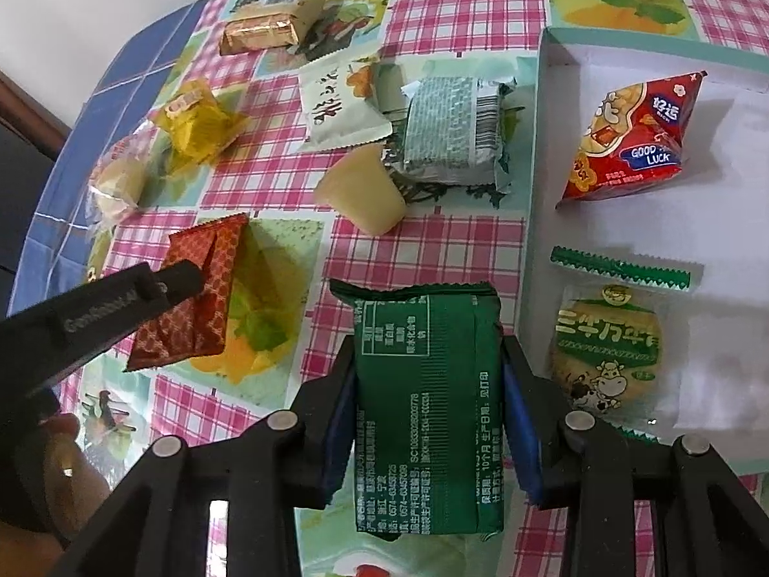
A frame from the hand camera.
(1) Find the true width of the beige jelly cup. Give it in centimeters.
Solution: Around 3.4cm, I'd say.
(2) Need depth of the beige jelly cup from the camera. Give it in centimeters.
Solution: 19.3cm from the camera.
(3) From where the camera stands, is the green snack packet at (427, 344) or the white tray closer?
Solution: Pretty sure it's the green snack packet.
